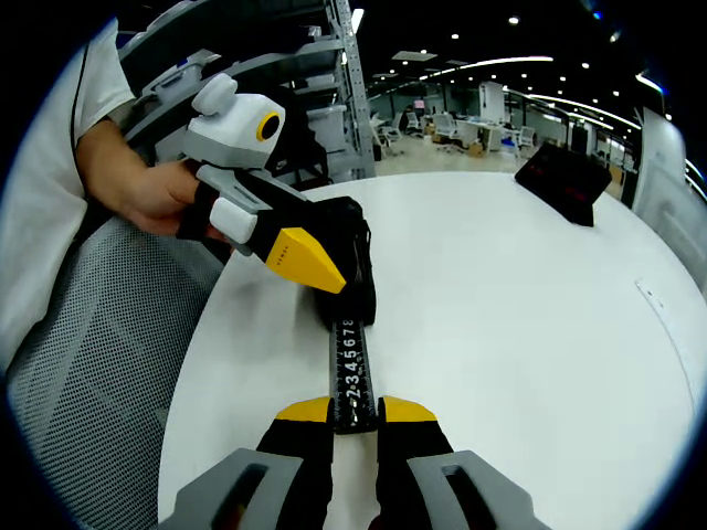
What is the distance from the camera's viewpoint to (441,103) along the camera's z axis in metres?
4.274

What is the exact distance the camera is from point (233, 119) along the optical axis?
0.125 metres

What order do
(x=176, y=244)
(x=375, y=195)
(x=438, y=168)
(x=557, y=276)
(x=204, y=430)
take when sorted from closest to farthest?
(x=204, y=430) < (x=557, y=276) < (x=176, y=244) < (x=375, y=195) < (x=438, y=168)

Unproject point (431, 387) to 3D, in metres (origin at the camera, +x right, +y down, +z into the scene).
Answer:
(0.048, 0.069, 0.135)

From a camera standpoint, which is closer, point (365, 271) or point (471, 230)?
point (365, 271)

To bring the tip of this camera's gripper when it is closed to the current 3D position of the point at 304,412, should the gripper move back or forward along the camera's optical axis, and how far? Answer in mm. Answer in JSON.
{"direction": "back", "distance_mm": 42}

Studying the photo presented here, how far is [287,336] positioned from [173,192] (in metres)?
0.158

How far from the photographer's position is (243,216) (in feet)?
0.425

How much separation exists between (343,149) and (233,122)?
3.532 feet

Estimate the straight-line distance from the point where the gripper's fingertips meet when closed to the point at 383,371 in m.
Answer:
0.028

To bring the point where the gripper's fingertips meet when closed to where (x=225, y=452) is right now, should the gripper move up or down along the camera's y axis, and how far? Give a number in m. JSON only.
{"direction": "down", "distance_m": 0.056}

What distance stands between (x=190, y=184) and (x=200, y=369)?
0.156 m

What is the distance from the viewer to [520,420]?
102 millimetres

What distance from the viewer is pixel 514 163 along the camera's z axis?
9.786ft

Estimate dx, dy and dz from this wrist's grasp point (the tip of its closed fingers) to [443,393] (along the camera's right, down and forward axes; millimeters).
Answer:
(51, 11, 5)

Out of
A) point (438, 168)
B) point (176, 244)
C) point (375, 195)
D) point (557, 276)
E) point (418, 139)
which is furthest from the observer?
point (418, 139)

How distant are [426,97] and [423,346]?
20.767ft

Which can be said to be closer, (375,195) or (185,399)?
(185,399)

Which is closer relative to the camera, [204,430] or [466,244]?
[204,430]

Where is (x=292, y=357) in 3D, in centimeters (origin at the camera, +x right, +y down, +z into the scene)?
(-4.9, 5.9, 16.8)

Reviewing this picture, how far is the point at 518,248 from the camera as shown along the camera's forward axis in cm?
22.7

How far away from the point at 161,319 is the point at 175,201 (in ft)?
0.453

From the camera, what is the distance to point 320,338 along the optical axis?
7.03 inches

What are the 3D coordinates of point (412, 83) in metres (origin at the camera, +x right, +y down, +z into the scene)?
(1.360, -4.798, 4.075)

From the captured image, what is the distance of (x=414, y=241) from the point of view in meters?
0.262

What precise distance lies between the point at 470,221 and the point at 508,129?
17.206 ft

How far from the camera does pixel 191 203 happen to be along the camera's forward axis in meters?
0.148
